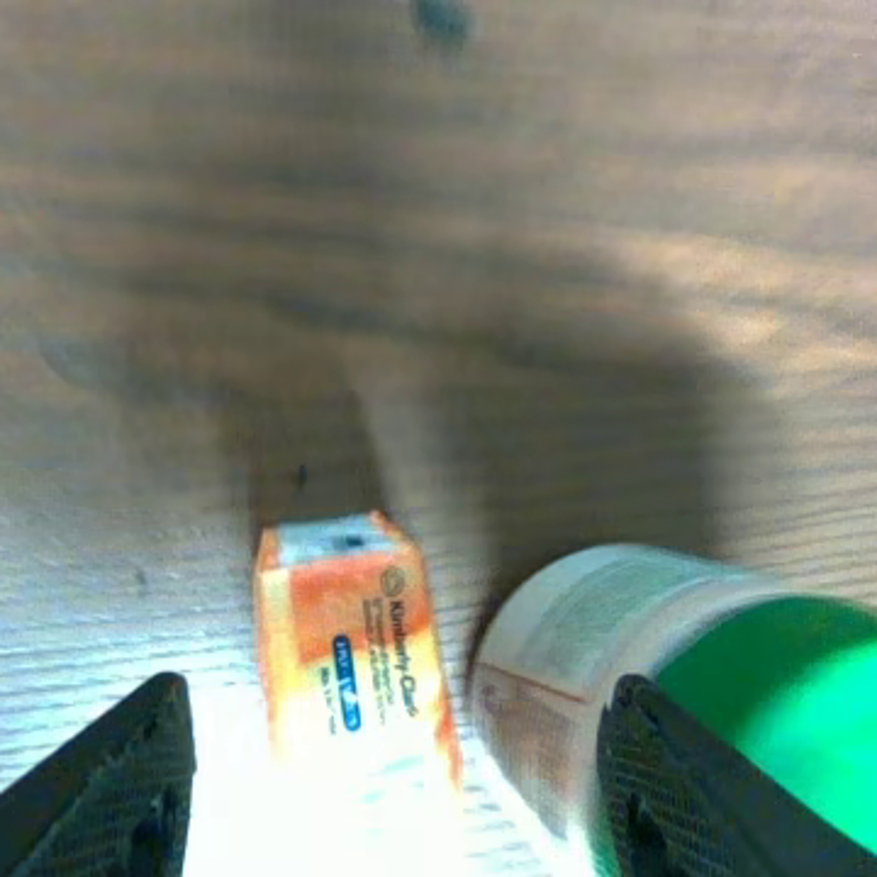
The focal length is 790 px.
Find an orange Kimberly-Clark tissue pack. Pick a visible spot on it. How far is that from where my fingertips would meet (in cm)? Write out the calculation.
Where the fingertips would meet: at (383, 719), depth ≈ 9.5 cm
Orange Kimberly-Clark tissue pack: at (361, 717), depth ≈ 11.8 cm
Forward = object depth − fingertip depth = 11.8 − 9.5 = 2.3 cm
Right of the fingertips ≈ -0.3 cm
Down from the fingertips ≈ 0.8 cm
Distance = √(forward² + right² + down²) = √(2.3² + (-0.3)² + 0.8²) = 2.5 cm
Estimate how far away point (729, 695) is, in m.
0.101
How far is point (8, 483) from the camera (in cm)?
15.6
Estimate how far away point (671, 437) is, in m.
0.187
